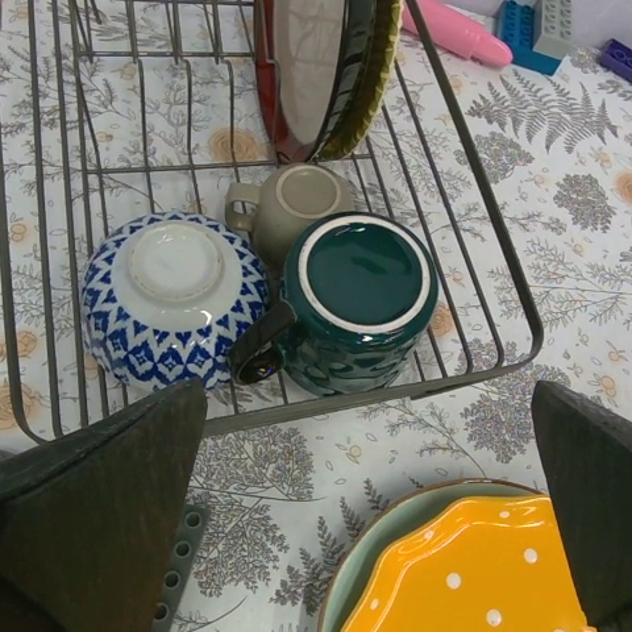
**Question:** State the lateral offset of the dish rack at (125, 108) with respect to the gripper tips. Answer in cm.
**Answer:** left 18.8 centimetres

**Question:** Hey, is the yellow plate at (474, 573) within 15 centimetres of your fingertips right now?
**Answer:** no

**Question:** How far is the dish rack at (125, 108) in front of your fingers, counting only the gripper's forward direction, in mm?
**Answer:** 322 millimetres

